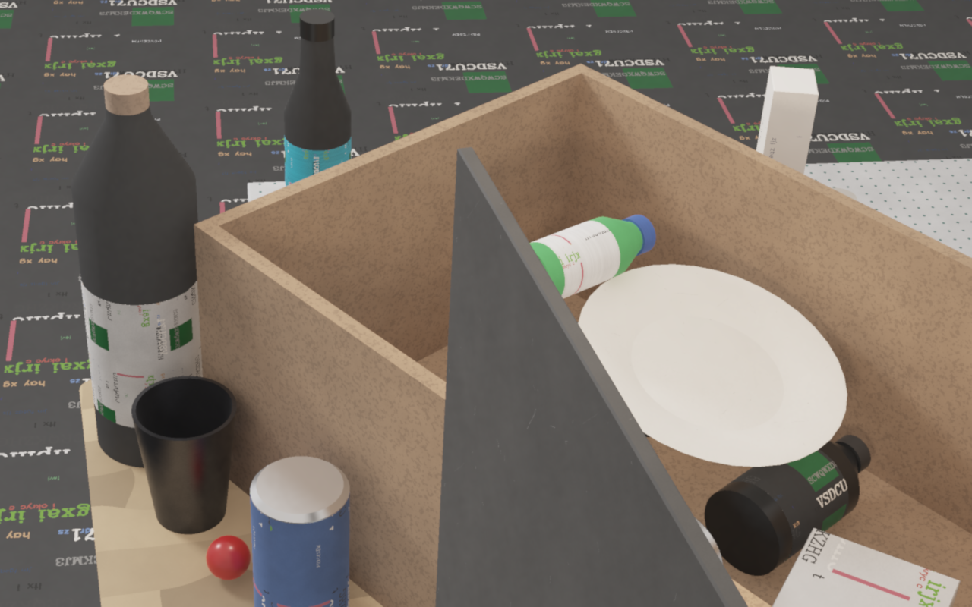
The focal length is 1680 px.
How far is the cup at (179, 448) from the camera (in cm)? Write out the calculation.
True span ~ 11.5 cm
Opposite edges: (172, 531), (186, 376)
Apparent span = sqrt((186 - 172)**2 + (531 - 376)**2) = 156 px
Distance from the camera = focal length * true span / apparent span = 1680 * 11.5 / 156 = 123.8 cm
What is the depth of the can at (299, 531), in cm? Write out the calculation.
True span ~ 6.4 cm
Opposite edges: (251, 531), (348, 531)
Apparent span = 348 - 251 = 97 px
Distance from the camera = focal length * true span / apparent span = 1680 * 6.4 / 97 = 110.8 cm
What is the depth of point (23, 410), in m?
2.526
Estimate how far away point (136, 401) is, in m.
1.214
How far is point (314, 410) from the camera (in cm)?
116.3
